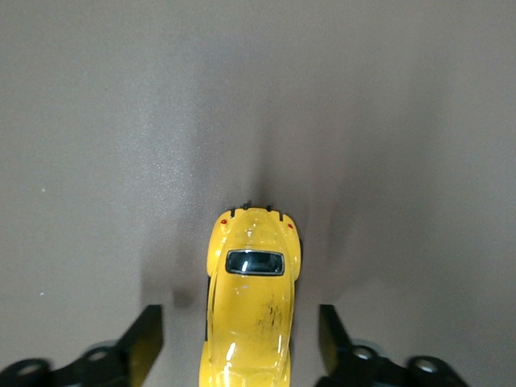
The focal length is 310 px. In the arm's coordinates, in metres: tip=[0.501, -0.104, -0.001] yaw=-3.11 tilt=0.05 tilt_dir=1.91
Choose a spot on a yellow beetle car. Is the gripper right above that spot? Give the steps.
Yellow beetle car: at (251, 306)
Where the gripper would land: (240, 315)
Error right in the picture ~ 0.007 m
Error up in the picture ~ 0.018 m
Picture right, in the arm's axes = (cos(yaw), sin(yaw)) = (cos(-3.11), sin(-3.11)) = (-1.000, -0.032)
Picture up, in the arm's axes = (-sin(yaw), cos(yaw)) = (0.032, -1.000)
Move = error right * picture right + error up * picture up = 0.007 * (-1.000, -0.032) + 0.018 * (0.032, -1.000) = (-0.006, -0.018) m
Goal = tip + move = (0.501, -0.104) + (-0.006, -0.018) = (0.495, -0.122) m
Length of the move = sqrt((-0.006)**2 + (-0.018)**2) = 0.019 m
Lined up (within 0.02 m)? 0.019 < 0.02, so yes
